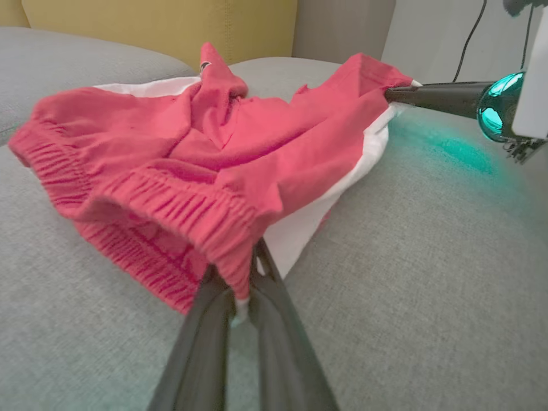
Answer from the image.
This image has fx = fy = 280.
The point at [512, 369] nearer to the lens than the point at [41, 46]? Answer: Yes.
Tell me which of the point at [463, 151] and the point at [51, 352] is more distant from the lens. Answer: The point at [463, 151].
the camera and the point at [45, 28] less than 500 mm apart? Answer: No.
